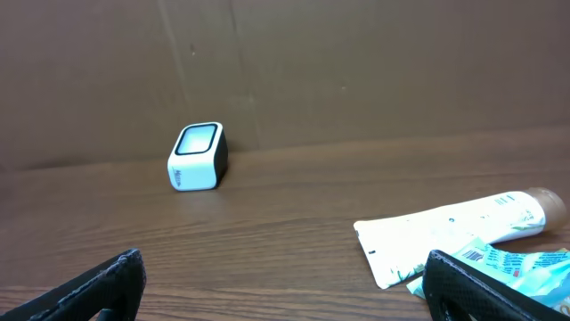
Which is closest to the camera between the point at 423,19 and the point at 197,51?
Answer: The point at 423,19.
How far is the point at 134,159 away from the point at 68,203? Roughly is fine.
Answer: 8 inches.
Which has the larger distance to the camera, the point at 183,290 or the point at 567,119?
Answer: The point at 567,119.
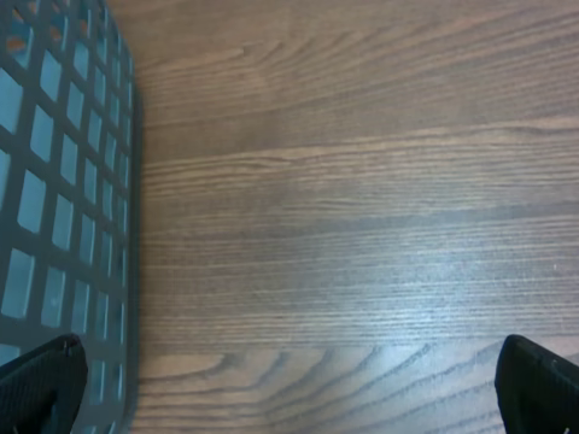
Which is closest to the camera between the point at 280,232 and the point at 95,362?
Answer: The point at 95,362.
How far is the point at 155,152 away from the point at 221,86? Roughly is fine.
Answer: 3 inches.
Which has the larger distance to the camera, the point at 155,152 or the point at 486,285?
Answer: The point at 155,152.
